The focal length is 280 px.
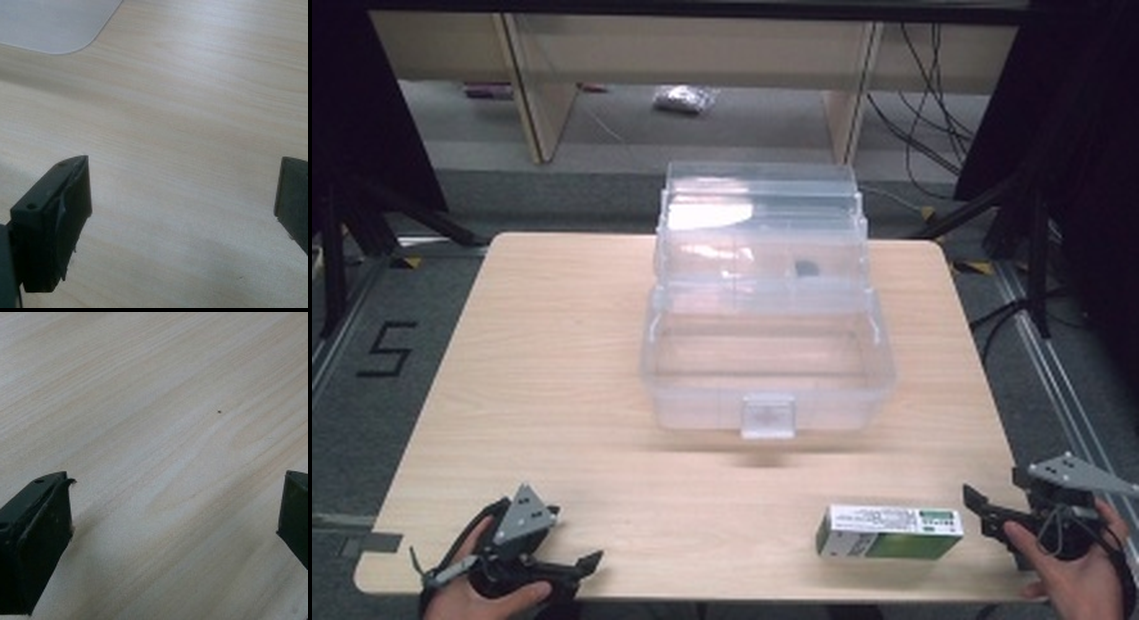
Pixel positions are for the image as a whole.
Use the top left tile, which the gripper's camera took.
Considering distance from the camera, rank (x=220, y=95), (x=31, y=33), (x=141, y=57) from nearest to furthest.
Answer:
(x=220, y=95) → (x=141, y=57) → (x=31, y=33)

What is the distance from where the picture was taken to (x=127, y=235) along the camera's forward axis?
14.1cm

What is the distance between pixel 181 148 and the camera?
16.7 cm

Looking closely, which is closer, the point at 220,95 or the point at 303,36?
the point at 220,95

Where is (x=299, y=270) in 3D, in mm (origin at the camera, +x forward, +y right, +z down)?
(128, 68, 54)

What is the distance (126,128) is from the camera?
17.6 centimetres

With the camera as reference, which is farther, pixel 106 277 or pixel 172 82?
pixel 172 82

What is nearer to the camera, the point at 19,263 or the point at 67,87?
the point at 19,263

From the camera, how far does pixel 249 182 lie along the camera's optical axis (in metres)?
0.153

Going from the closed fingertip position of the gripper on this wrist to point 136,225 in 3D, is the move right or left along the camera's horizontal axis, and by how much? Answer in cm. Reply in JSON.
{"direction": "left", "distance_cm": 1.9}

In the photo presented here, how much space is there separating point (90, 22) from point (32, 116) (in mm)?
105

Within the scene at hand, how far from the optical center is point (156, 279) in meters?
0.130

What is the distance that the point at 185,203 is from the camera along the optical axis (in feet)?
0.487

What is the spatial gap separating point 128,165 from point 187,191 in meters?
0.038

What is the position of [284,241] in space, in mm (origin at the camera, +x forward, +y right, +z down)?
(135, 64, 43)

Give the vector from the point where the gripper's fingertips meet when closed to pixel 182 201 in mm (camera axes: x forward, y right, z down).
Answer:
(37, 5, 19)

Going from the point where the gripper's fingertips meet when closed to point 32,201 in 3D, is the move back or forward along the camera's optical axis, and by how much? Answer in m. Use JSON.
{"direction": "back", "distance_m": 0.044}

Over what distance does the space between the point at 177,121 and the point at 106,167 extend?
2.10 inches

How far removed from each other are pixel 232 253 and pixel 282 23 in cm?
19.2

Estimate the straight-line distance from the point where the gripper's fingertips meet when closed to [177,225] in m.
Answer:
0.043

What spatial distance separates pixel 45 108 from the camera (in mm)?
189

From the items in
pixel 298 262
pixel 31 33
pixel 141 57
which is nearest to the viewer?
pixel 298 262

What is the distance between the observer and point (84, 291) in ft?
0.422

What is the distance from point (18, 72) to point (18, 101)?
0.101 feet

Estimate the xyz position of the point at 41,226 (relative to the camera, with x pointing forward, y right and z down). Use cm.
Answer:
(6.5, -2.6, 1.7)

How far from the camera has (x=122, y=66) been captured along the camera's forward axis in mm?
207

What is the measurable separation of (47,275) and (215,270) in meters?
0.086
